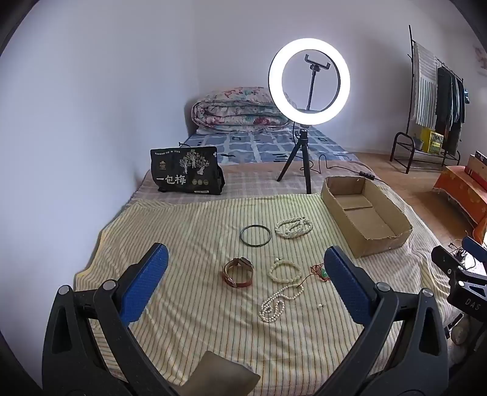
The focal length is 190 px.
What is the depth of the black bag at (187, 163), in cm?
58.7
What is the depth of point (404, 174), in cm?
139.5
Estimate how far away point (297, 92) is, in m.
1.569
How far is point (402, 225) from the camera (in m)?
0.339
